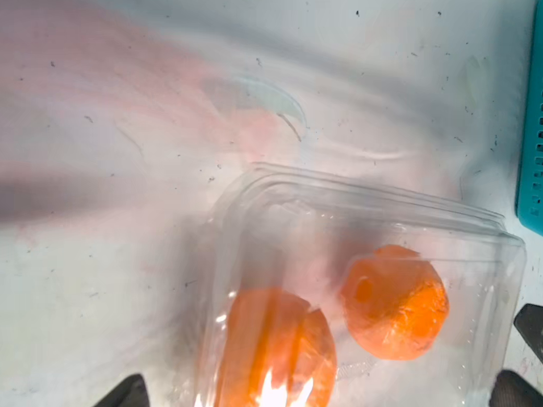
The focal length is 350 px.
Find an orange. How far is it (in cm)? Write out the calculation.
Position in the image: (396, 302)
Edges: (346, 279), (441, 327)
Size in pixels = sqrt((441 - 346)**2 + (327 - 279)**2) = 106 px
Physical size ~ 6.2 cm
Depth = focal length * physical size / size in pixels = 350 * 6.2 / 106 = 20.5 cm
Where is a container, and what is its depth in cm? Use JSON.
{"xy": [298, 226], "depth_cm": 18.5}
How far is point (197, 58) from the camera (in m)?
0.144
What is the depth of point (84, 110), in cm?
12.4
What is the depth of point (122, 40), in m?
0.128
